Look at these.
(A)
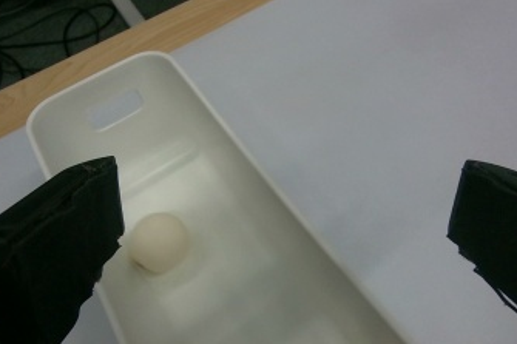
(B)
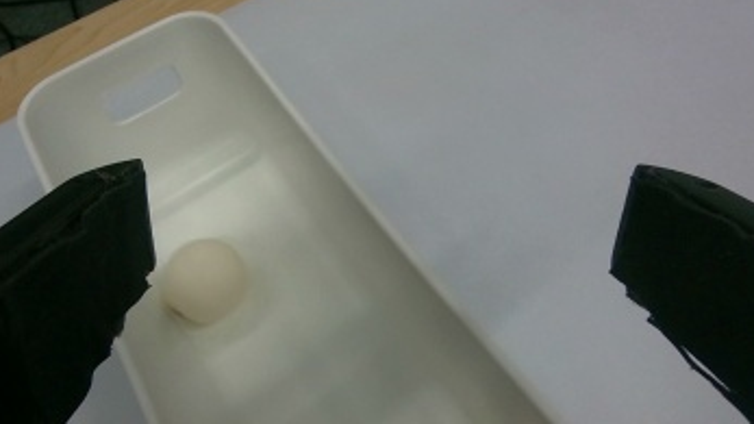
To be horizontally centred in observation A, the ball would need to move right.
